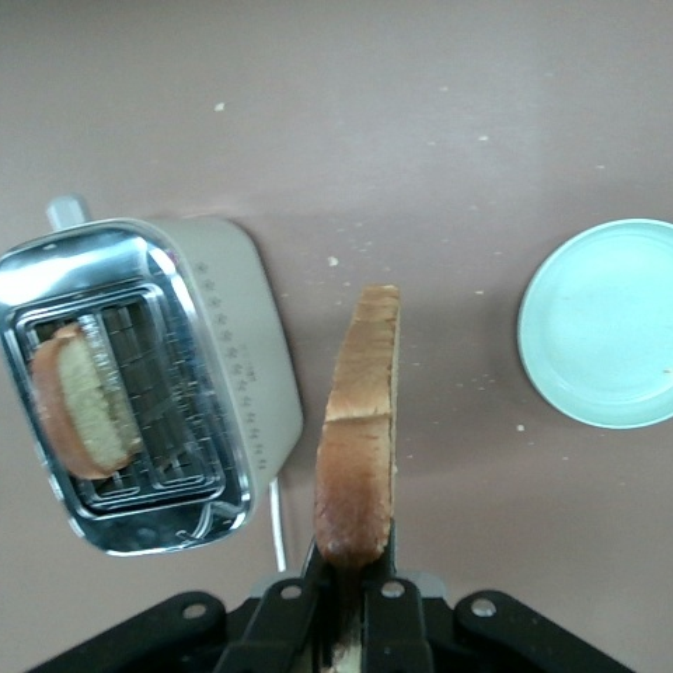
- Moving the toaster the greatest distance sideways to touch a side border, which border, right or left, would it touch?
- right
- A person stands in front of the camera, facing it. Which of their hands, right or left, is farther from the toaster?
- left
